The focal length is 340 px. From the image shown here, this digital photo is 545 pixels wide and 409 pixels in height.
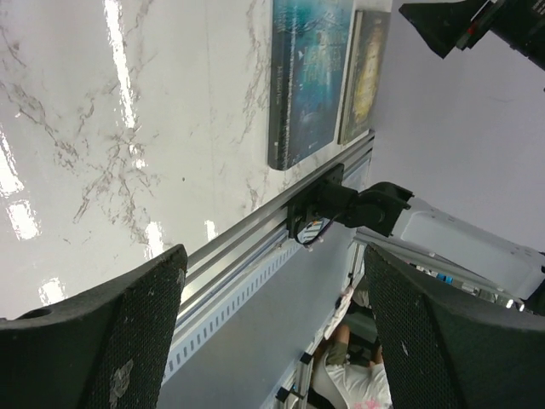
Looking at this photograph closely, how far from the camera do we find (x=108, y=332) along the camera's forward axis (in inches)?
3.06

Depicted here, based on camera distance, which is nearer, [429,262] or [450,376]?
[450,376]

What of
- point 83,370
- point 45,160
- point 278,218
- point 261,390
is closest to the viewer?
point 83,370

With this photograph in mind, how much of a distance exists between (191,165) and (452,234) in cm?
37.2

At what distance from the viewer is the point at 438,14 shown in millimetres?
413

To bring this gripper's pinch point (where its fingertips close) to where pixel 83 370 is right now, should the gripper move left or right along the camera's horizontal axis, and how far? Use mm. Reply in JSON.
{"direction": "left", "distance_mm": 38}

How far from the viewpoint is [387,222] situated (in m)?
0.506

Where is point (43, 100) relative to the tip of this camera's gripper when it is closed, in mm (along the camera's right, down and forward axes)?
(-133, -79, 40)

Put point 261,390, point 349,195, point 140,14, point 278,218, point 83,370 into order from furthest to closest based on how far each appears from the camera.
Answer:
point 261,390, point 349,195, point 278,218, point 140,14, point 83,370

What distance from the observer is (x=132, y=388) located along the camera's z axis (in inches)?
3.55

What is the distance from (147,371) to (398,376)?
0.077m

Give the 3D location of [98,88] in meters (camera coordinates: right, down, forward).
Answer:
(-0.116, -0.076, 0.214)

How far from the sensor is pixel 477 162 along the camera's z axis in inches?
28.04

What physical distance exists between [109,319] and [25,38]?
176mm

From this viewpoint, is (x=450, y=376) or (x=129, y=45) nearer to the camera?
(x=450, y=376)

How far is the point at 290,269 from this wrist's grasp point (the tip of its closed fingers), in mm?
458

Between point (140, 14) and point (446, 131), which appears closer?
point (140, 14)

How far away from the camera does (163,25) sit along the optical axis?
240 millimetres

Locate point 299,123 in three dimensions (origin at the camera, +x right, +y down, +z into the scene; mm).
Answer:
(26, -99, 405)

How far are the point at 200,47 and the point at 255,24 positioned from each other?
8.0 cm

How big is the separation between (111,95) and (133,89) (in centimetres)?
1.7

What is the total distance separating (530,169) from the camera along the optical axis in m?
0.665

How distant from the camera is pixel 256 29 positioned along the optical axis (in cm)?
32.7

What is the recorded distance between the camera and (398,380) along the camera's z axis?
0.102 m

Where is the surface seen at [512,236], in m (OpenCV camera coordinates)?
(0.523, 0.068, 0.735)

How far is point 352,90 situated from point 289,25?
0.837 feet

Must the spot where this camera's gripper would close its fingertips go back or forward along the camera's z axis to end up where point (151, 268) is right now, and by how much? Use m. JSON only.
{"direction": "back", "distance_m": 0.042}
